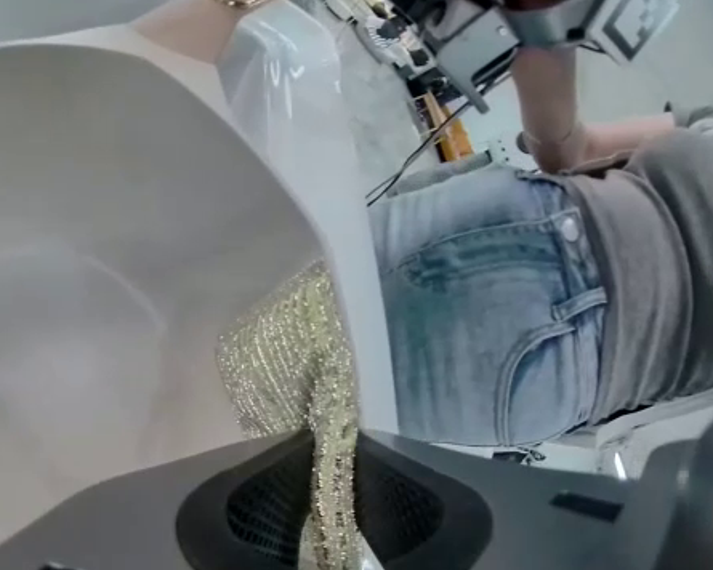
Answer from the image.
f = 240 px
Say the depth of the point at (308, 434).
About 3.4 in from the camera.

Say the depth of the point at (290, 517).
About 2.7 in from the camera.

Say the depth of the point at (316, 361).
About 3.9 in from the camera.

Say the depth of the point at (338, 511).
About 2.9 in from the camera.

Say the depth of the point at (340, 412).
About 3.6 in from the camera.

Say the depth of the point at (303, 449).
About 3.2 in from the camera.

